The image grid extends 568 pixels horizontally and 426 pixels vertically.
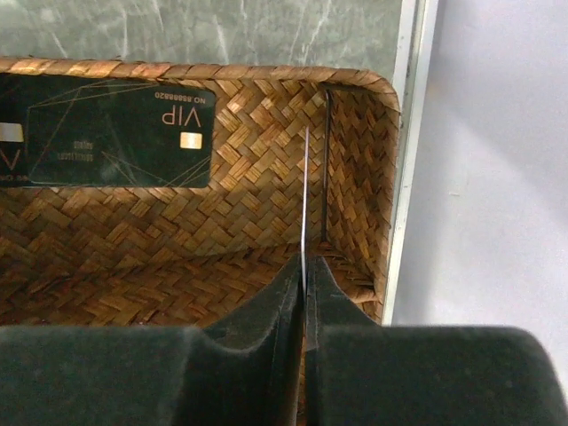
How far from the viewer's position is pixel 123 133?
0.671 ft

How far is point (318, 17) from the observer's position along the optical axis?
22.2cm

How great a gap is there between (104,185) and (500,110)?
0.236 meters

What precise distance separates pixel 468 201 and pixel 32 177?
0.261 meters

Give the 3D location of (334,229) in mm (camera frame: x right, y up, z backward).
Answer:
(33, -11, -248)

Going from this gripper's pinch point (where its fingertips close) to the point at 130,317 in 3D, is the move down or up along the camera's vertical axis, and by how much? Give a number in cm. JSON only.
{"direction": "down", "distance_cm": 3.1}

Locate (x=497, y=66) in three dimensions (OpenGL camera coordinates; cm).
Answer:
(13.5, 9.3, -23.0)

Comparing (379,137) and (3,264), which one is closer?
(379,137)

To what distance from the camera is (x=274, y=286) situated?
104mm

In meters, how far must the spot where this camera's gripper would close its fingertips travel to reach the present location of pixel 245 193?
0.098

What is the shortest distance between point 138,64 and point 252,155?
0.104 meters

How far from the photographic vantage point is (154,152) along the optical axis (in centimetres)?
21.3

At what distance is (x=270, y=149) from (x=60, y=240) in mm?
123

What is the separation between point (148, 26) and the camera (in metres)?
0.197

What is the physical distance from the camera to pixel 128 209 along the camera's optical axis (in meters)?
0.219

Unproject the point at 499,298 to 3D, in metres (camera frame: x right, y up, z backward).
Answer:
(0.142, -0.057, -0.242)

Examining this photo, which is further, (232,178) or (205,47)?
(232,178)

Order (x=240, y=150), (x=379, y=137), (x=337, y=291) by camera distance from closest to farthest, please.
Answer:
(x=337, y=291) → (x=379, y=137) → (x=240, y=150)

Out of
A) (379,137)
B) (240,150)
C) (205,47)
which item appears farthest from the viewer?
(240,150)

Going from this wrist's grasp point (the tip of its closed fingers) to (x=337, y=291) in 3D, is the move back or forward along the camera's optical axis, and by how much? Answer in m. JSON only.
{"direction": "back", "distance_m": 0.051}

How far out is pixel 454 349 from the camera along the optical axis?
3.1cm

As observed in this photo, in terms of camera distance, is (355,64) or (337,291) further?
(355,64)

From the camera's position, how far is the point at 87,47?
0.633ft

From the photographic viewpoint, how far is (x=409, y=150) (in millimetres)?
289

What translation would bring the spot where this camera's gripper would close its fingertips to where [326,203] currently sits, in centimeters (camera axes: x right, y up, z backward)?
(1.9, 2.4, -10.2)

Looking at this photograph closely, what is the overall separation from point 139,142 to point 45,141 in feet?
0.136

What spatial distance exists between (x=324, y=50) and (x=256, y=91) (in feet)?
0.160
